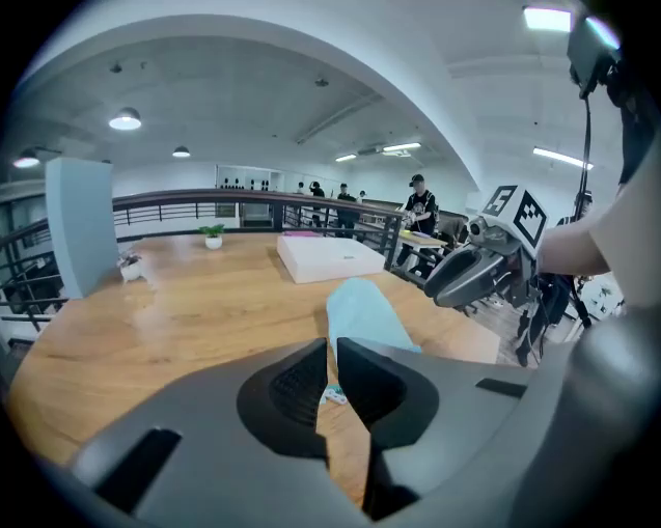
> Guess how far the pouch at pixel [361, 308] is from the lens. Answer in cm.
25.3 cm.
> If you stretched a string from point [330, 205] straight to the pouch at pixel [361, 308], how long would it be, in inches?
38.8 in.
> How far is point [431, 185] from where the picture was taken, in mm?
4152 mm.
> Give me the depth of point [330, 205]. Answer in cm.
110.1 cm.
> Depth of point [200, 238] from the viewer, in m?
0.614 m.
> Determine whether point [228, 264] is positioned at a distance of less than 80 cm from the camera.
Yes.
